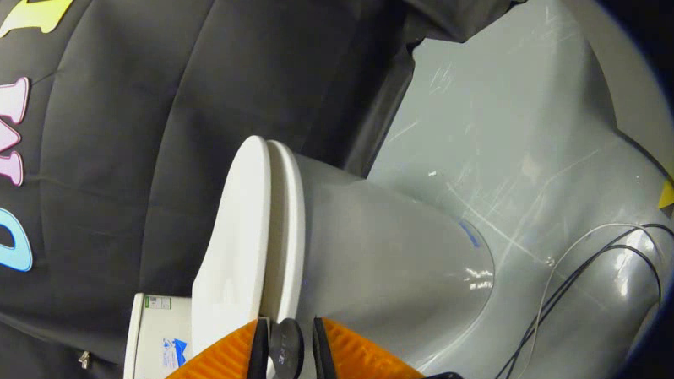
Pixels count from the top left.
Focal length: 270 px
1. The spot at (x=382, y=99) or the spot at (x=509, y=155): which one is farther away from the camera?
spot at (x=382, y=99)
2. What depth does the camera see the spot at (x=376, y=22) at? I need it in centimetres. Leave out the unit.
82.9
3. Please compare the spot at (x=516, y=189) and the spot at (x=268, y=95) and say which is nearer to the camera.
spot at (x=516, y=189)
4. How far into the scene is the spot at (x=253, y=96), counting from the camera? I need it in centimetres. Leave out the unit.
74.1
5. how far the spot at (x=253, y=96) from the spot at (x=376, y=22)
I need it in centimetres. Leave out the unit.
58.3
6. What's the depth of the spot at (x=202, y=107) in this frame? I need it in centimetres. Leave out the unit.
67.9
